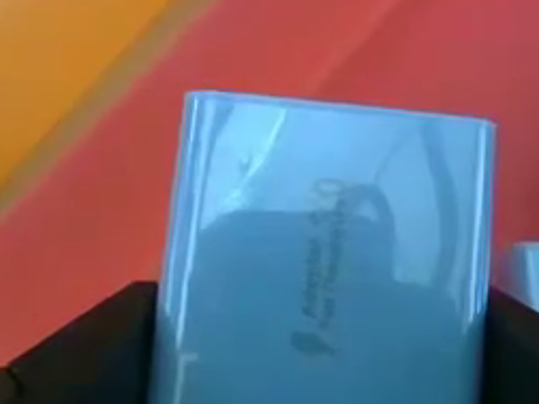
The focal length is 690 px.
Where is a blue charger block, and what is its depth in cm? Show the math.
Position in the image: (326, 270)
Endpoints: (161, 292), (482, 326)
Apparent size = sqrt((482 - 161)^2 + (326 - 292)^2) = 323 px
Physical size ≈ 4.3 cm
Distance = focal length * physical size / apparent size = 690 * 4.3 / 323 = 9.2 cm
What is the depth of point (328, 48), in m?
0.200
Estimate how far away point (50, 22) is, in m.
0.205
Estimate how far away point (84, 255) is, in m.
0.181
